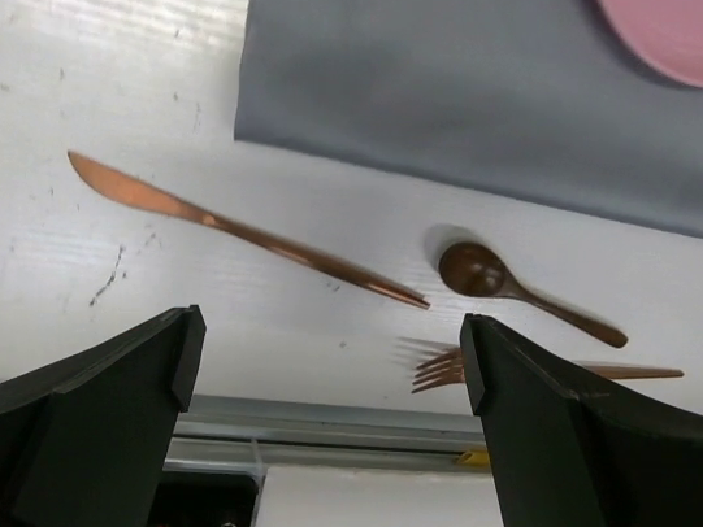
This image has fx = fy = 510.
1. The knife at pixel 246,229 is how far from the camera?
279 millimetres
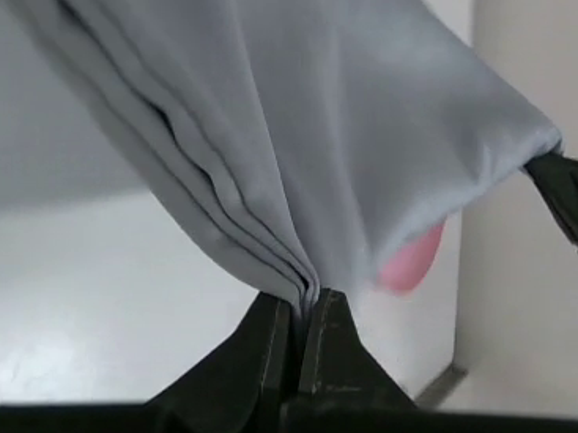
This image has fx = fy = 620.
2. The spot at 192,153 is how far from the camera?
149 millimetres
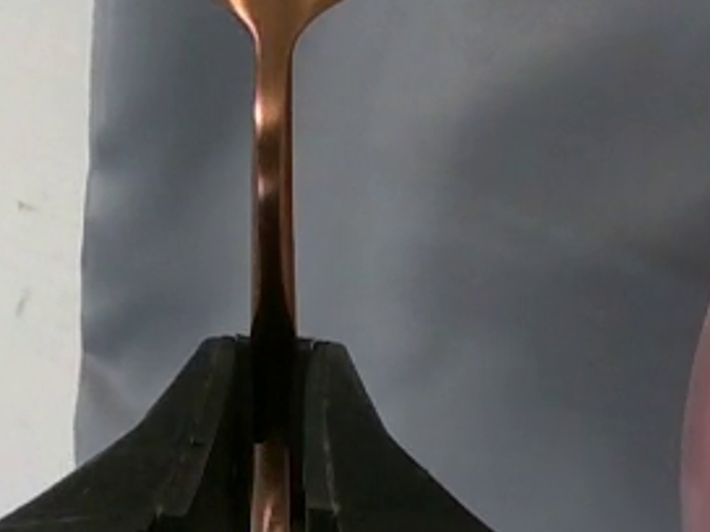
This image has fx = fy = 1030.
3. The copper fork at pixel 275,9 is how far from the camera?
123 millimetres
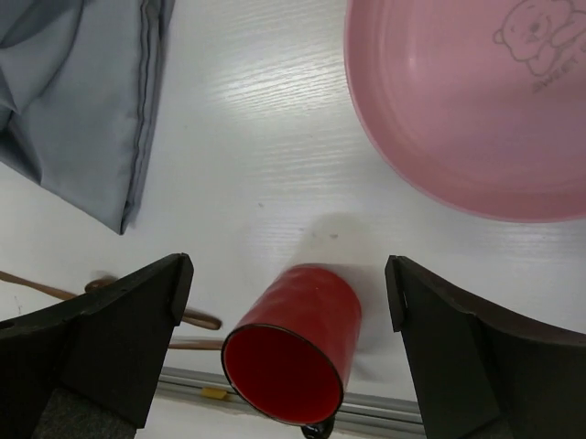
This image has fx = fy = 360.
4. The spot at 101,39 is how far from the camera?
276 millimetres
